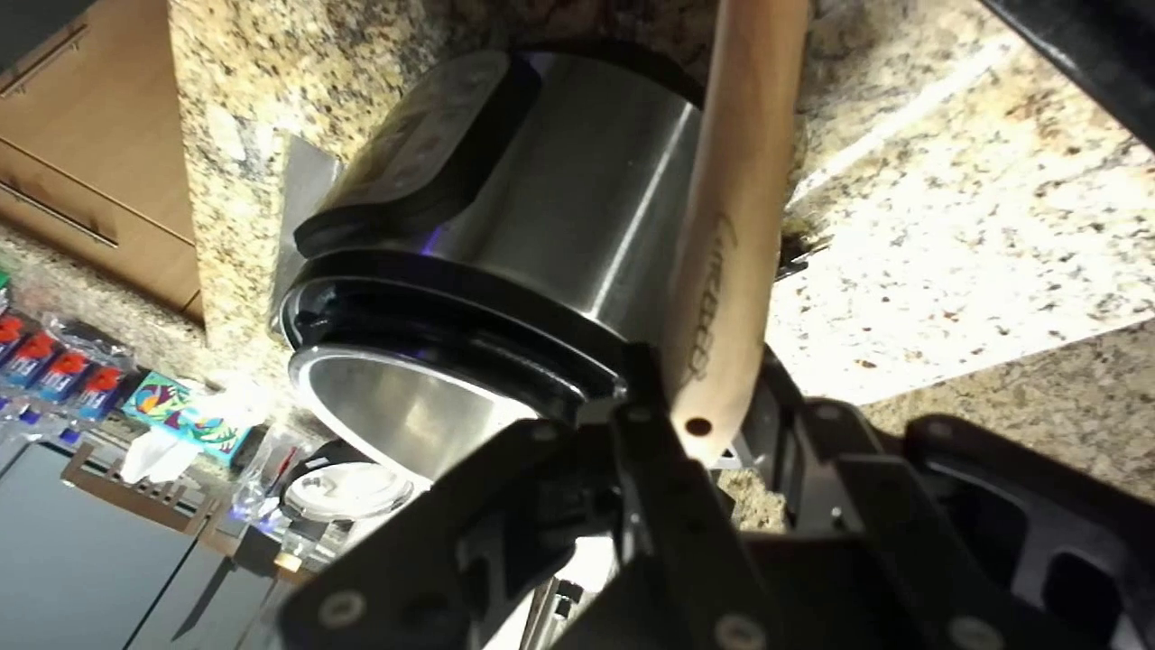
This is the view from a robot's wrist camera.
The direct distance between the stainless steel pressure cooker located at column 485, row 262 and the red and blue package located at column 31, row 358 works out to 1.523 m.
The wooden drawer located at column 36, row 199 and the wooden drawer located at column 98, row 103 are 0.215 m apart.
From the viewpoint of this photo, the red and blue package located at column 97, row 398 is 1.351 m away.
